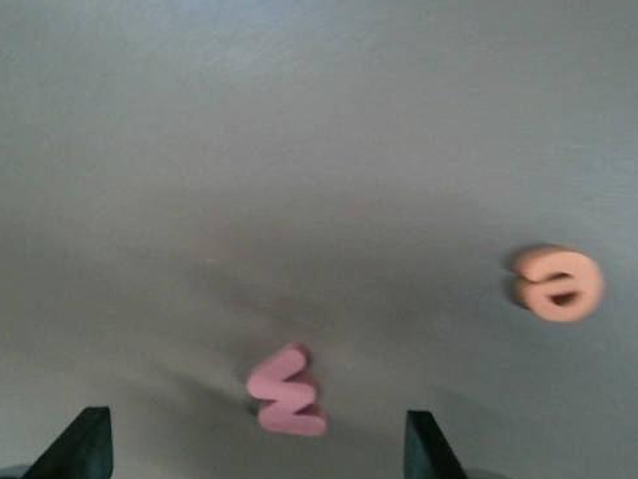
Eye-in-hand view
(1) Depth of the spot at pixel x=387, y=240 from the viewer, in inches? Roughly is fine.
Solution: approx. 7 inches
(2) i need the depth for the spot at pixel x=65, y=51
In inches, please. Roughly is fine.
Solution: approx. 7 inches
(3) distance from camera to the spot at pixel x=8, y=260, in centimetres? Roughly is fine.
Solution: approx. 19 centimetres
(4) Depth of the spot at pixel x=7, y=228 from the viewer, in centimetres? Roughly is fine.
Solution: approx. 18 centimetres
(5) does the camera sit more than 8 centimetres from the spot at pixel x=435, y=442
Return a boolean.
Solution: true
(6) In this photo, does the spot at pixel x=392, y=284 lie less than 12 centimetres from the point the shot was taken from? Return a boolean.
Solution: false
